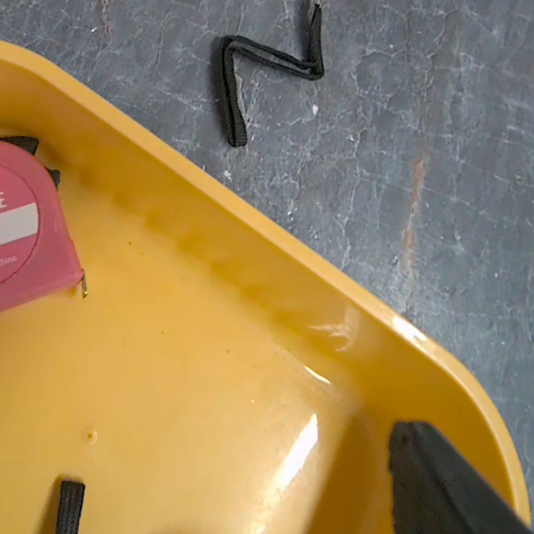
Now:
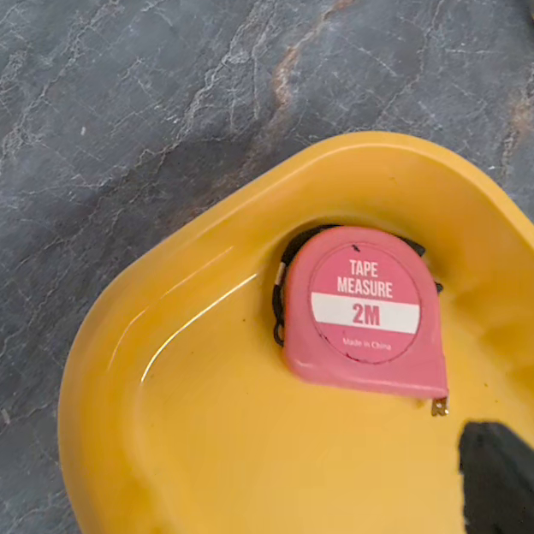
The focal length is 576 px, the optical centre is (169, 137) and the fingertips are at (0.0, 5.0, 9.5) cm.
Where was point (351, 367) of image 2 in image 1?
out of view
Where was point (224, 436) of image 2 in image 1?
out of view
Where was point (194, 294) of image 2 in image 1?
out of view
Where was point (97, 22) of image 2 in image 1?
out of view
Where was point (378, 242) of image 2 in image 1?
out of view
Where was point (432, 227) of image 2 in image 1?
[27, 117]
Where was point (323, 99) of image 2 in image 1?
out of view
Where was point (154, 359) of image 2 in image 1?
out of view
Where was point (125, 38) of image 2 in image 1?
out of view
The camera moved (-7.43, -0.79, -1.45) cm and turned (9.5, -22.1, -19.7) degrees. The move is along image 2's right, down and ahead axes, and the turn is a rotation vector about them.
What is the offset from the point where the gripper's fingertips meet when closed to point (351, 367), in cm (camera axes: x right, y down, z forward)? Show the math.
Match in image 1: out of view, so can't triangulate
Estimated depth ≈ 21.0 cm
Right of the camera ≈ 6.6 cm
Down from the camera ≈ 7.9 cm
From the fingertips = (right, down, depth) − fingertips = (6.6, 7.9, 21.0) − (0.0, 5.0, 9.5) = (6.6, 2.9, 11.5) cm
Would closing now pinch that exact spot? no
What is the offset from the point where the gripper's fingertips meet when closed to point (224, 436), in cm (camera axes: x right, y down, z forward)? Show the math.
Match in image 1: out of view, so can't triangulate
Estimated depth ≈ 22.2 cm
Right of the camera ≈ 2.1 cm
Down from the camera ≈ 10.9 cm
From the fingertips = (right, down, depth) − fingertips = (2.1, 10.9, 22.2) − (0.0, 5.0, 9.5) = (2.1, 5.9, 12.7) cm
Would closing now pinch that exact spot? no
